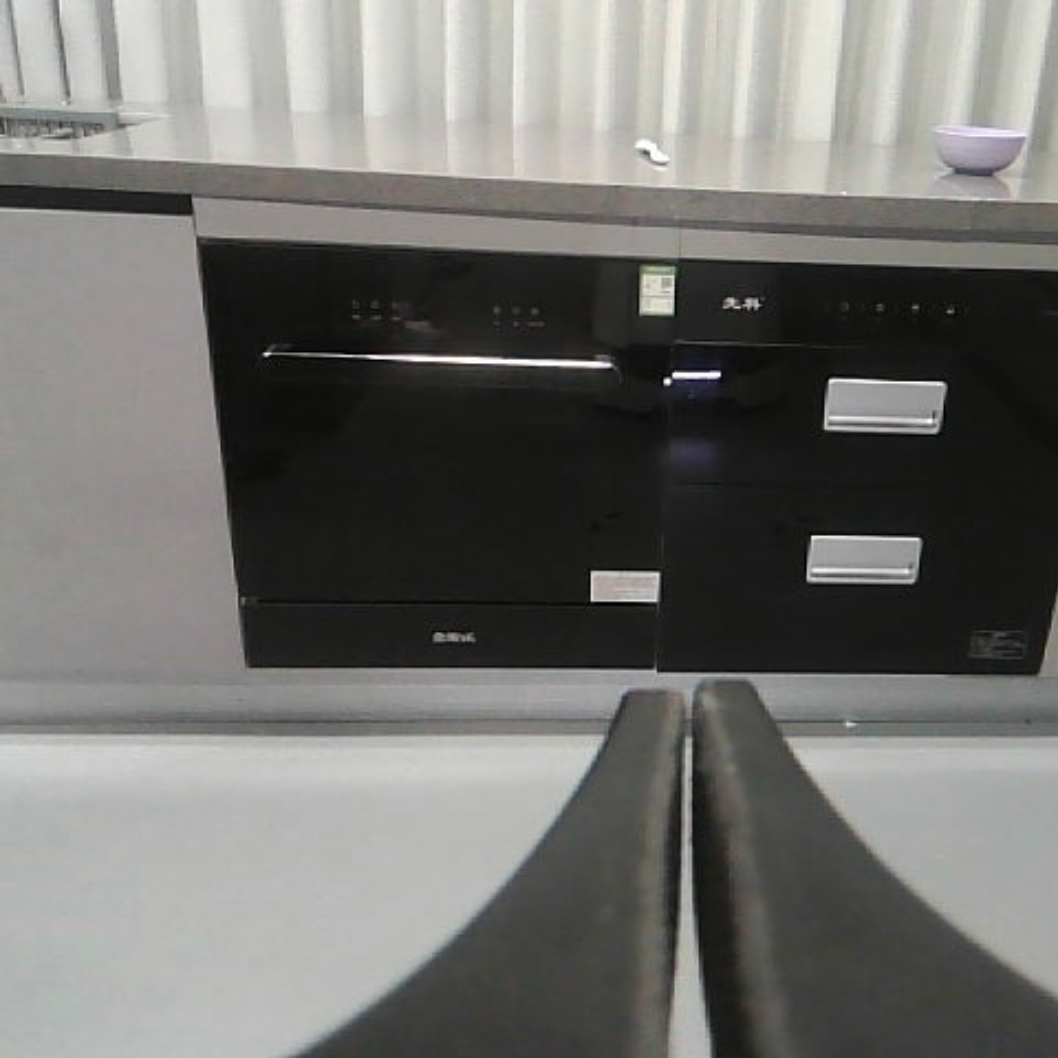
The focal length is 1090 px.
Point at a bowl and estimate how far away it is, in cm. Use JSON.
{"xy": [973, 148], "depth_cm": 152.6}
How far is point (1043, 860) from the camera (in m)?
1.437
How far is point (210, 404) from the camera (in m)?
1.383
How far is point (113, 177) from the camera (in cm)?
127.1
